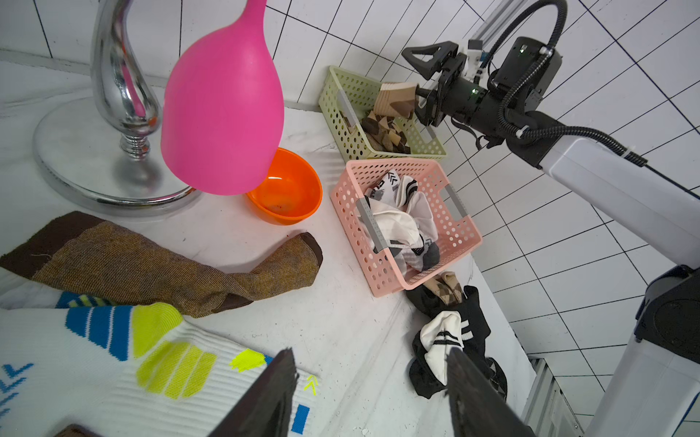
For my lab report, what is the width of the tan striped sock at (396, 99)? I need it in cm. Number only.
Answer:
8.7
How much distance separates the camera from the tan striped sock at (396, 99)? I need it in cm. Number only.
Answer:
53.2
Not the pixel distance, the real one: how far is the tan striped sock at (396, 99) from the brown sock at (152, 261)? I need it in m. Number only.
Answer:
0.494
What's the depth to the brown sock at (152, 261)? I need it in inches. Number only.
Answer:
9.0
